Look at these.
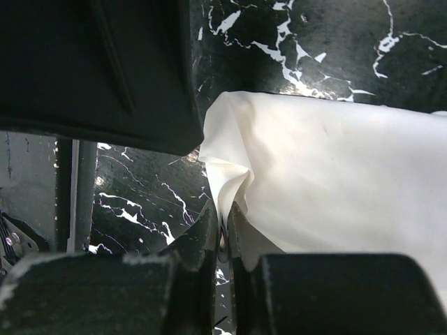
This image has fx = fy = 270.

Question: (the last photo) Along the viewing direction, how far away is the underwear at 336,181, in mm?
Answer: ~130 mm

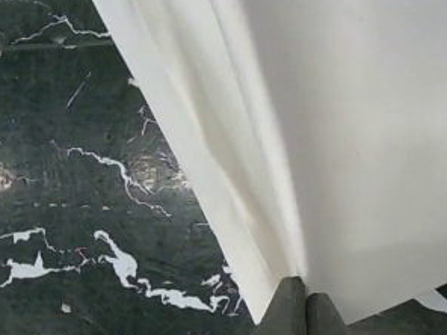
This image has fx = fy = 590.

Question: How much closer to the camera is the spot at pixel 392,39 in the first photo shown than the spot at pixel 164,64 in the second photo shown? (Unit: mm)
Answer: 91 mm

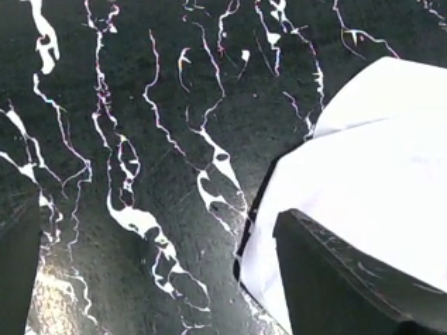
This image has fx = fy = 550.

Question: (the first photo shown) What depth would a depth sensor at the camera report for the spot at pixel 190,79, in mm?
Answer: ~90 mm

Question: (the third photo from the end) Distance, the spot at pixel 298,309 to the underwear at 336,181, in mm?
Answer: ~110 mm

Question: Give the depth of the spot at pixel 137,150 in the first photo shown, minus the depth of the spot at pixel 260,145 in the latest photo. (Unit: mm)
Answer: -154 mm

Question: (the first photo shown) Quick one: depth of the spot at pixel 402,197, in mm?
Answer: ~120 mm

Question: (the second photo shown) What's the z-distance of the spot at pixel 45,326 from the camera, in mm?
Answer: ~227 mm

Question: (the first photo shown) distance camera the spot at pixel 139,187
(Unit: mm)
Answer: ~193 mm

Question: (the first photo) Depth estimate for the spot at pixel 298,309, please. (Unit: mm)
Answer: ~30 mm

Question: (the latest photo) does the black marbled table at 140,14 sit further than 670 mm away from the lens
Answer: No

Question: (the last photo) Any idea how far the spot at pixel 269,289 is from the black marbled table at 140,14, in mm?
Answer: ~185 mm

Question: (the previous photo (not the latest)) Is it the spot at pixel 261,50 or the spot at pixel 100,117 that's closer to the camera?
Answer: The spot at pixel 261,50

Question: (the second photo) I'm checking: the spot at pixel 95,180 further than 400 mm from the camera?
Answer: No

